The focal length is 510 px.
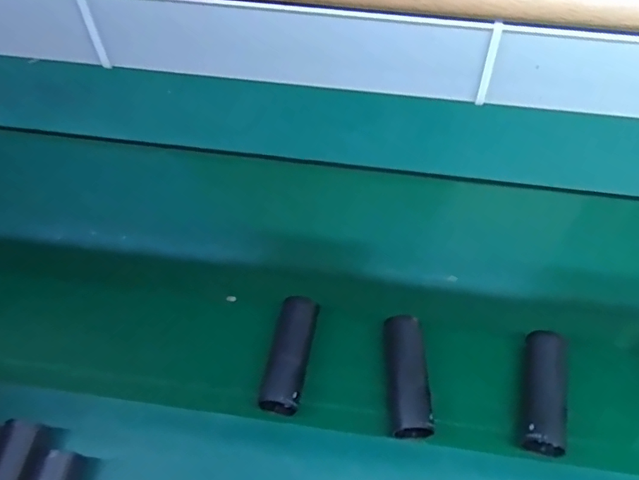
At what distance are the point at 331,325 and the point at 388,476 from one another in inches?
8.80

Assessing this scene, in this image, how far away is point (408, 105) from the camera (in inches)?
42.49

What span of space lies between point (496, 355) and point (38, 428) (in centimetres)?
62.4

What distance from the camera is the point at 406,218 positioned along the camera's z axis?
126.4 centimetres

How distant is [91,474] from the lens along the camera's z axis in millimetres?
654

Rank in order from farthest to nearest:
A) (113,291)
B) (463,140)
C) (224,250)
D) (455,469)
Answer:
(224,250)
(463,140)
(113,291)
(455,469)

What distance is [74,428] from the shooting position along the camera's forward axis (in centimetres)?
69.6

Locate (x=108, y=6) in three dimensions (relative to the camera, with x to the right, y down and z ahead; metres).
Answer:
(-0.095, -0.105, 0.231)

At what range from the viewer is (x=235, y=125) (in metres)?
1.246

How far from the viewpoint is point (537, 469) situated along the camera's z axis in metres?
0.658

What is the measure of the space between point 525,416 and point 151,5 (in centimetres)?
67.3

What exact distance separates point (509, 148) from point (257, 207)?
586mm

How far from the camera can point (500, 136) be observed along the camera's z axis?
110.0 cm

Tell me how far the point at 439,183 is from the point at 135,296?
0.700m

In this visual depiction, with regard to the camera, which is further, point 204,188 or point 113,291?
point 204,188

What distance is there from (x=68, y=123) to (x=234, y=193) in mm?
364

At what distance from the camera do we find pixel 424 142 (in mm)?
1132

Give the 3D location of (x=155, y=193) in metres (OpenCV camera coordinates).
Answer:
(-0.374, -0.105, 1.171)

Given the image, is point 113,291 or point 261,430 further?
point 113,291

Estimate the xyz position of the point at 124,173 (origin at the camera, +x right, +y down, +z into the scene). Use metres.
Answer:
(-0.422, -0.144, 1.110)

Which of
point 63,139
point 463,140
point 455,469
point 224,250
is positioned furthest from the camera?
point 224,250

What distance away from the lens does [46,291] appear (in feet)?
2.920

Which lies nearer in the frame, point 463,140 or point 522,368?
point 522,368
